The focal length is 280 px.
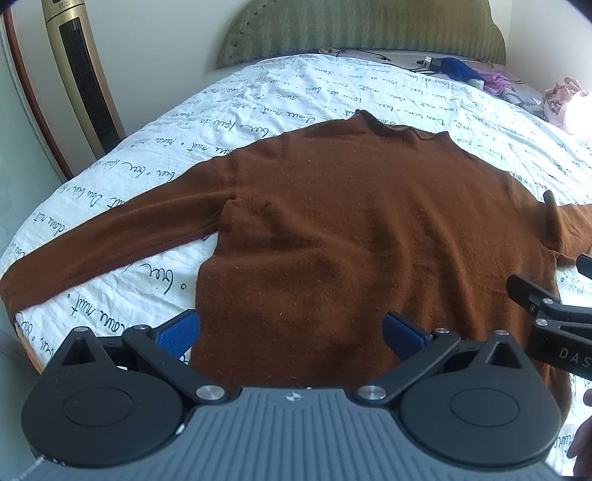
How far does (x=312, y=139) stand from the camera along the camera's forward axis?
0.358 meters

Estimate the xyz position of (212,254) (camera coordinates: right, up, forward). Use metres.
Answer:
(-0.074, -0.006, 0.251)

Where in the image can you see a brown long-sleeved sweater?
[351,229]

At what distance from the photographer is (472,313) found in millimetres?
193

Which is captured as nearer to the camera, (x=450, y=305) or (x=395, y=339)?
(x=395, y=339)

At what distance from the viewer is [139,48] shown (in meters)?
0.673

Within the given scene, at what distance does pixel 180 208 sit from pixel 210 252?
6.6 centimetres

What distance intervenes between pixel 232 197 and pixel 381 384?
0.827 ft

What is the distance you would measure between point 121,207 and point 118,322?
0.496 feet

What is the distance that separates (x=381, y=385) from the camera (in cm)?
6.3

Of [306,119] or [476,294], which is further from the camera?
[306,119]

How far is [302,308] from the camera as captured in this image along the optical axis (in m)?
0.208

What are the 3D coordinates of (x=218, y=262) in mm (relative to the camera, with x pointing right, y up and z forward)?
(-64, -12, 235)

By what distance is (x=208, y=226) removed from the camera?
269 mm

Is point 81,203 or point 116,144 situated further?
point 116,144

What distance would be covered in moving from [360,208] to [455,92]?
0.513 m

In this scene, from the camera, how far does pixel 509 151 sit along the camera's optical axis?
38.1 cm

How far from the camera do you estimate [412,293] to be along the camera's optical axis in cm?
21.3
